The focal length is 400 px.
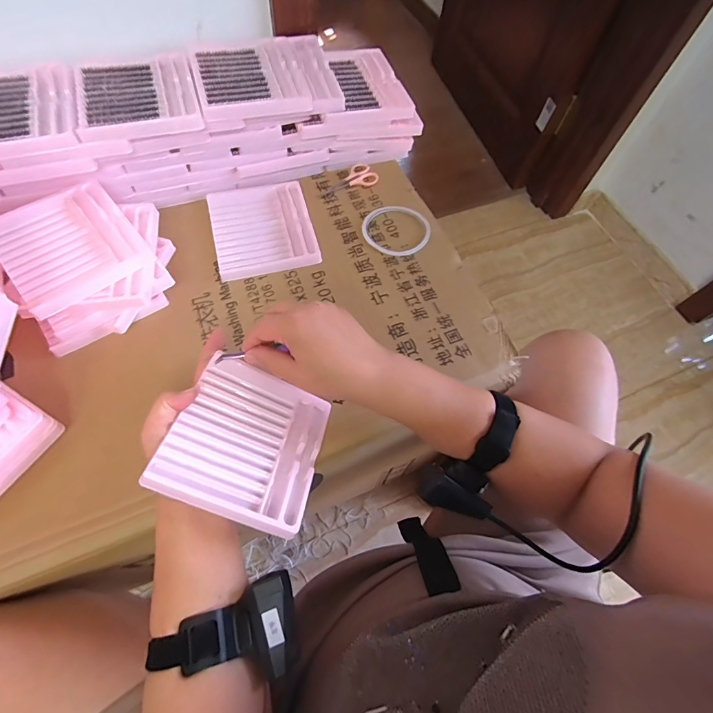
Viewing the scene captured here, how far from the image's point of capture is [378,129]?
0.561 metres

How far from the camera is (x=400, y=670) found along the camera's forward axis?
286 mm

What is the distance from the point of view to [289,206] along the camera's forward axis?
55.6cm

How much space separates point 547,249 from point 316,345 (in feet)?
4.008

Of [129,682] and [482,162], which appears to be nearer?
[129,682]

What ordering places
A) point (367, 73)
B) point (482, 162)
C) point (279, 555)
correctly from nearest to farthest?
1. point (367, 73)
2. point (279, 555)
3. point (482, 162)

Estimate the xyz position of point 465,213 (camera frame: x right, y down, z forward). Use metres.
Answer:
(0.366, -0.479, 1.328)

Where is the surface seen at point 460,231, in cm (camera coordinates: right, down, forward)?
(34.1, -41.1, 130.3)

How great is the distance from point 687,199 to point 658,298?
11.16 inches

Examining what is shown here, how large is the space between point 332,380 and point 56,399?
12.05 inches

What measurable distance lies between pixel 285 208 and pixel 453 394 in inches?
14.45

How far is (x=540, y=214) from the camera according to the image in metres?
1.332

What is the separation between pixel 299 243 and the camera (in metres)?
0.525

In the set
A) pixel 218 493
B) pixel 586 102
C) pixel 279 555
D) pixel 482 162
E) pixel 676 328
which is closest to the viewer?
pixel 218 493

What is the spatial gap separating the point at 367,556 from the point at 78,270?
447mm

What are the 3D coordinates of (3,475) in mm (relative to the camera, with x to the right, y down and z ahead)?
(-314, 106, 352)

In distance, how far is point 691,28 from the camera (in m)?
0.895

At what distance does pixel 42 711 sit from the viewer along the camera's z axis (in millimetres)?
332

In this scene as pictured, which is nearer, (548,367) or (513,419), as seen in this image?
(513,419)

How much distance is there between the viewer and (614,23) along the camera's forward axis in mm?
942

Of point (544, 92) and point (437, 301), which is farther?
point (544, 92)

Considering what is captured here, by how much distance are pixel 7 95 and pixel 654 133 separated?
1.409 meters

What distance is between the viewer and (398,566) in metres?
0.418
